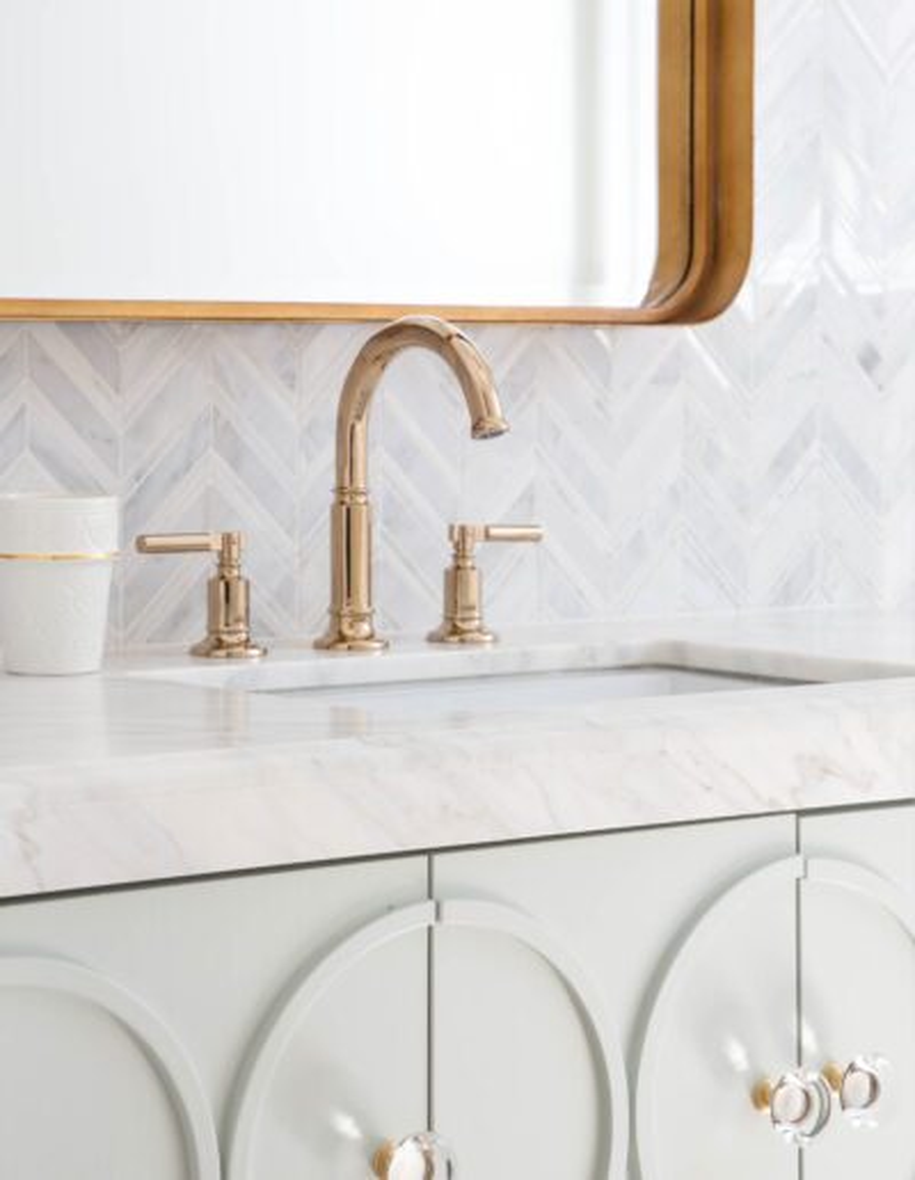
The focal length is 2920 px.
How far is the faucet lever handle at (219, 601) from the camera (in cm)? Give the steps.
Edges: (137, 537), (263, 656)
Real size: about 13.1 cm
Size in the image = sqrt((263 - 137)^2 + (656 - 537)^2) = 173 px
Distance = focal length * real size / size in the image = 2920 * 13.1 / 173 = 221.1 cm
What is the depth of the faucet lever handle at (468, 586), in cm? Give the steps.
Edges: (497, 525), (474, 645)
Real size: about 9.7 cm
Size in the image = sqrt((497 - 474)^2 + (645 - 525)^2) = 122 px
Distance = focal length * real size / size in the image = 2920 * 9.7 / 122 = 232.2 cm
